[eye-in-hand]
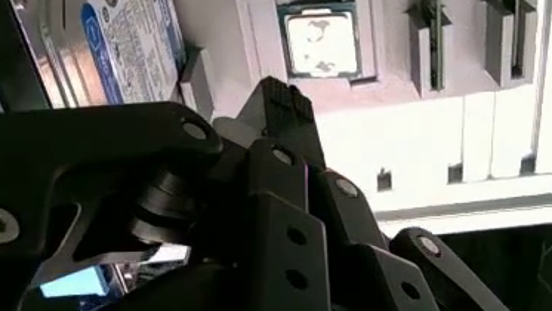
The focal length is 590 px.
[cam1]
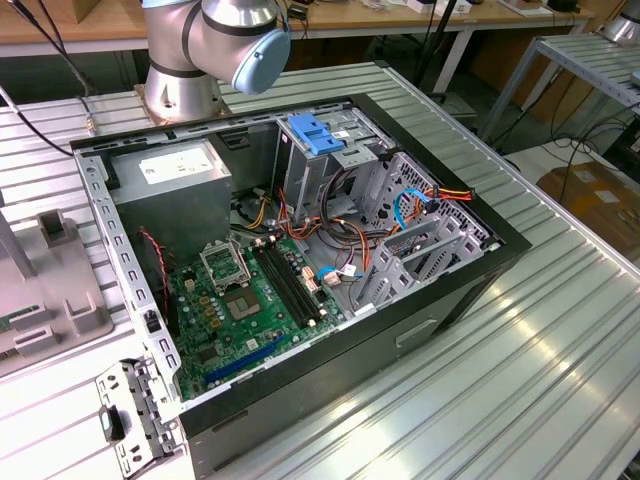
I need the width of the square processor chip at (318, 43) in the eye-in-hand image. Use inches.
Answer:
1.4 in
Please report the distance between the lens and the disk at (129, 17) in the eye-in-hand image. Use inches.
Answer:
8.1 in
